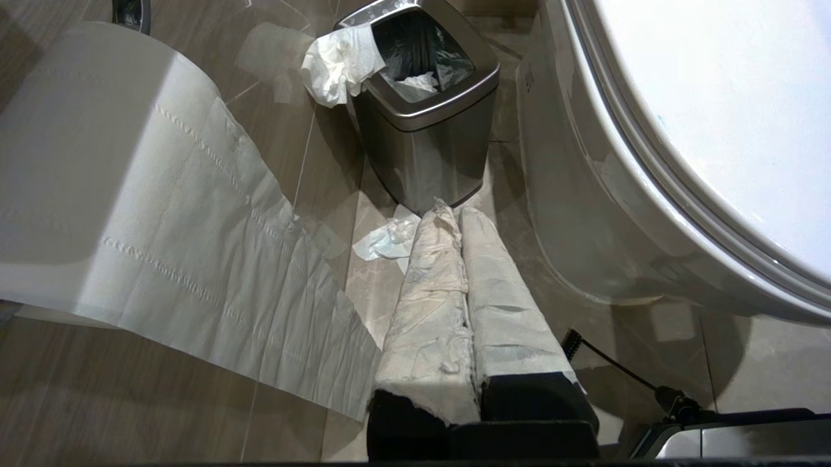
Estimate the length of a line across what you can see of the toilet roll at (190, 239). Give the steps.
Real span ≈ 9.5 cm
Opposite edges: (156, 340), (232, 116)
Span in the image = √((232 - 156)² + (340 - 116)²) = 237 px
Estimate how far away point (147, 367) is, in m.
0.27
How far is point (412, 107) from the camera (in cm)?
52.3
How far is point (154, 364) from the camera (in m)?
0.27
